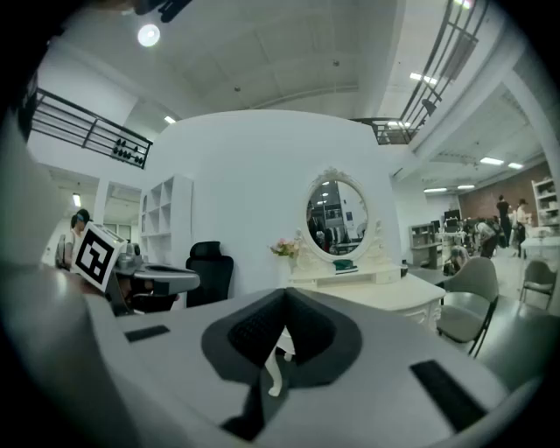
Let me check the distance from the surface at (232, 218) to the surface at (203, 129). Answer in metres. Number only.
1.57
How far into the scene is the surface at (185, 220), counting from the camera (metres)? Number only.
1.31
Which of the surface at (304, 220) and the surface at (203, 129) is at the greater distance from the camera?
surface at (203, 129)
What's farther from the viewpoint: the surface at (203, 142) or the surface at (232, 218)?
surface at (203, 142)
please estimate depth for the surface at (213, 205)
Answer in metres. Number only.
1.30
